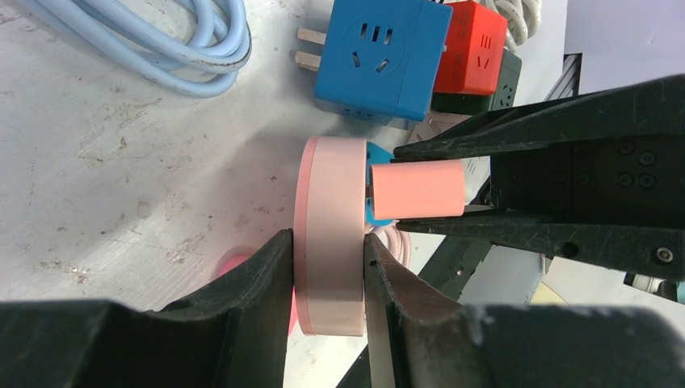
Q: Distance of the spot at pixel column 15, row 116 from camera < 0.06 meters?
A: no
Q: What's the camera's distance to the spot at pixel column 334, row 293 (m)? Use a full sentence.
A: The estimated depth of the spot at pixel column 334, row 293 from the camera is 0.141 meters.
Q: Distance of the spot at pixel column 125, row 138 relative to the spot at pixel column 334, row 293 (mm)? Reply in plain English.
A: Straight-line distance, the spot at pixel column 334, row 293 to the spot at pixel column 125, row 138: 115 millimeters.
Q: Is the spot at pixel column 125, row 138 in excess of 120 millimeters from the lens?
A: yes
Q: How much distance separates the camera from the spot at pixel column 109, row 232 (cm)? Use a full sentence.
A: The spot at pixel column 109, row 232 has a depth from the camera of 16.1 centimeters.
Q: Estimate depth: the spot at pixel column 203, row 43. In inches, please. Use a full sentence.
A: The distance between the lens and the spot at pixel column 203, row 43 is 6.3 inches.
